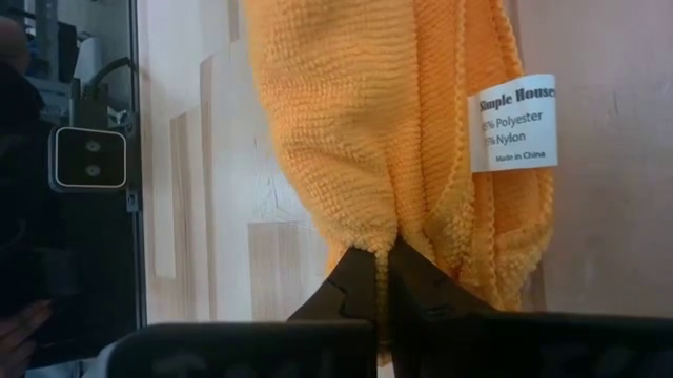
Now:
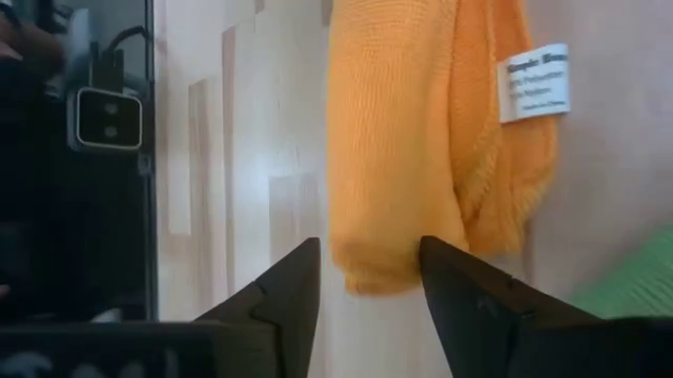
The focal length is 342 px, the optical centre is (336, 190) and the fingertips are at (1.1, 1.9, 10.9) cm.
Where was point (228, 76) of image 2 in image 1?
[206, 111]
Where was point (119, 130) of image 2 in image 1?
[101, 169]
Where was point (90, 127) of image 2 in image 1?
[70, 168]
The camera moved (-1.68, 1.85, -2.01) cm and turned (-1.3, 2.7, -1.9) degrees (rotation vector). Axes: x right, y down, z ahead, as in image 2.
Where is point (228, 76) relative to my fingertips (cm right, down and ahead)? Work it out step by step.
Match in image 1: (206, 111)
Lens distortion: small
With the camera's turn undone = (206, 111) rotated by (1.3, -2.7, 1.9) degrees = (189, 97)
Parallax in x = 189 − 228 = -39 px
Pixels from centre = 189 − 336 = -147 px
Depth = (focal length × move right − pixels from centre × move ahead) / parallax = (342 × (-1.68) − (-147) × (-2.01)) / (-39) = (-574.56 − 295.47) / (-39) = -870.03 / (-39) = 22.3 cm
Right of the camera = (x − centre x) × depth / focal length = (228 − 336) × 22.3 / 342 = -7.0 cm
Down from the camera = (y − centre y) × depth / focal length = (76 − 190) × 22.3 / 342 = -7.4 cm
From the fingertips = (right, down, depth) − fingertips = (-7.0, -7.4, 22.3) − (1.1, 1.9, 10.9) = (-8.1, -9.3, 11.4) cm
Between the fingers? no
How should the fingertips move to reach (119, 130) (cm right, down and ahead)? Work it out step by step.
Match in image 1: (101, 169)
Lens distortion: small
With the camera's turn undone = (101, 169) rotated by (1.3, -2.7, 1.9) degrees = (77, 152)
Parallax in x = 77 − 119 = -42 px
Pixels from centre = 77 − 336 = -259 px
Depth = (focal length × move right − pixels from centre × move ahead) / parallax = (342 × (-1.68) − (-259) × (-2.01)) / (-42) = (-574.56 − 520.59) / (-42) = -1095.15 / (-42) = 26.1 cm
Right of the camera ≈ -16.8 cm
Down from the camera ≈ -4.6 cm
From the fingertips = (right, down, depth) − fingertips = (-16.8, -4.6, 26.1) − (1.1, 1.9, 10.9) = (-17.9, -6.5, 15.2) cm
Between the fingers? no
